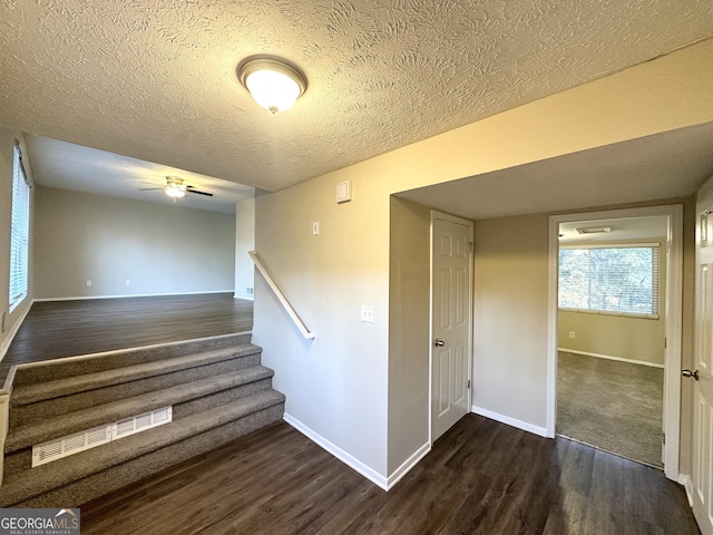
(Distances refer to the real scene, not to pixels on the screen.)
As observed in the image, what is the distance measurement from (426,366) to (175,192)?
195 inches

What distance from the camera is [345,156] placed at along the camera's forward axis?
216 cm

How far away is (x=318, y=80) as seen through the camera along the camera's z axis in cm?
131

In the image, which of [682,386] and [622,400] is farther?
[622,400]

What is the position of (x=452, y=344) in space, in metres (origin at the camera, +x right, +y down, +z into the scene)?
(0.96, 0.77, 2.86)

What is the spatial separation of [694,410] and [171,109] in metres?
3.68

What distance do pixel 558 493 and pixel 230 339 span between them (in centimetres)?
324

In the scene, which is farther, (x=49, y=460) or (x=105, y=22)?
(x=49, y=460)

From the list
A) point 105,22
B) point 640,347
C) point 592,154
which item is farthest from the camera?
point 640,347

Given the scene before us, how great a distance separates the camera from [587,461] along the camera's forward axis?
2330 mm

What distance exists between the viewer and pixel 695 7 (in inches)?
36.2

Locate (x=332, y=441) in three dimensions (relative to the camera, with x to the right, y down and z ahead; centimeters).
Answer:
(-21, 151, 249)

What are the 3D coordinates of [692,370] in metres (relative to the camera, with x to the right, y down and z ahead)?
(2.32, 0.71, 1.99)

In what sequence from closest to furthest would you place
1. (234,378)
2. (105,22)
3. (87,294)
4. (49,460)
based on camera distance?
(105,22)
(49,460)
(234,378)
(87,294)

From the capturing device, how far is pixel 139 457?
2141 mm

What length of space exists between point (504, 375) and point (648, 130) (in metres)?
2.48

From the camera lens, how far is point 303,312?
2.81m

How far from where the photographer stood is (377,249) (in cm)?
214

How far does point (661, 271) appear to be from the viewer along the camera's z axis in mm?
4629

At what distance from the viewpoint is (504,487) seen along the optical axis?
2.07 m

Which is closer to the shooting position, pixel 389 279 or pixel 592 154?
pixel 592 154

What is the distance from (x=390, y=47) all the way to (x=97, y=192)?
7.68m

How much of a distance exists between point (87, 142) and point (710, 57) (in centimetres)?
318
